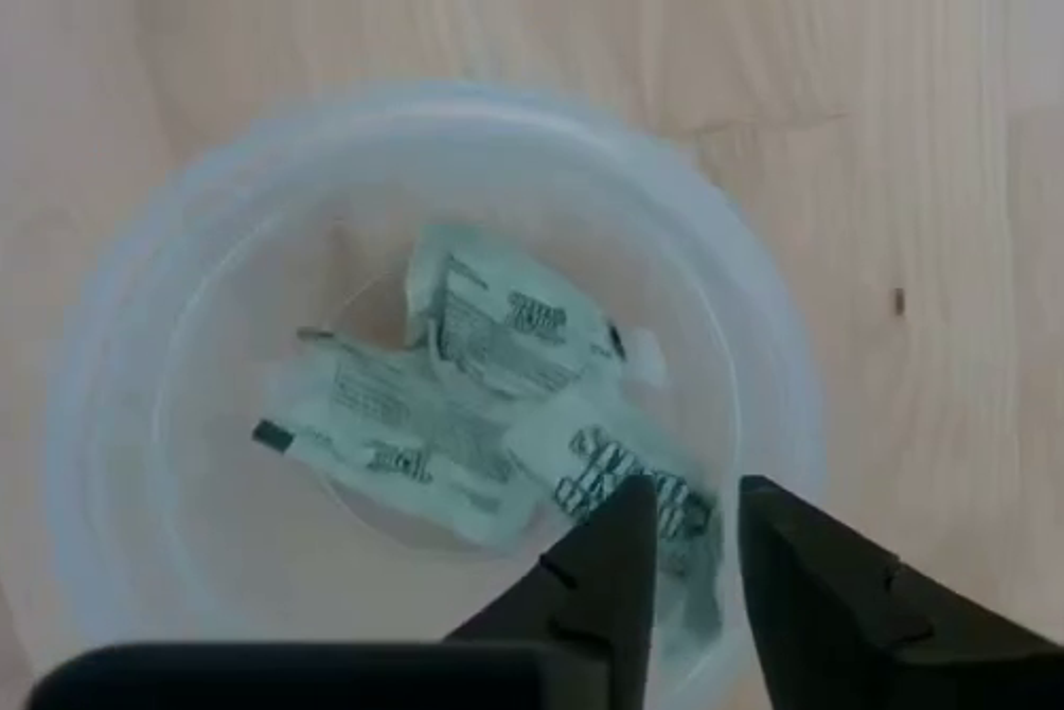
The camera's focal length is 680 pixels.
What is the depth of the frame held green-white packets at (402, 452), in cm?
11.9
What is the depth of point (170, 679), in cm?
3.4
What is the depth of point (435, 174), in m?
0.134
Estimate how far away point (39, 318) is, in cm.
12.4
